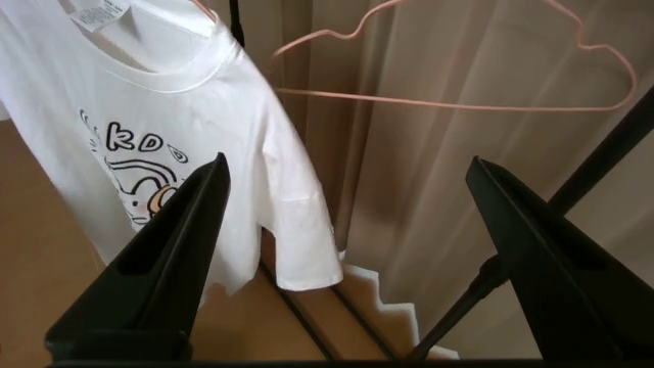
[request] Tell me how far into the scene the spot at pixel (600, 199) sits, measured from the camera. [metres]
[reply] 0.489
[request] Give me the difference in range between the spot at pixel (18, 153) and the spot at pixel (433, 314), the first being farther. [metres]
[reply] 0.532
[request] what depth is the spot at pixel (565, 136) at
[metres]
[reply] 0.479
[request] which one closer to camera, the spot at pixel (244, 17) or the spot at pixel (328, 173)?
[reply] spot at pixel (244, 17)
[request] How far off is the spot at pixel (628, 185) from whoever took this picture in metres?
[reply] 0.455
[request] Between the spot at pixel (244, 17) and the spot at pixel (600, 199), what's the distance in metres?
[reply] 0.822
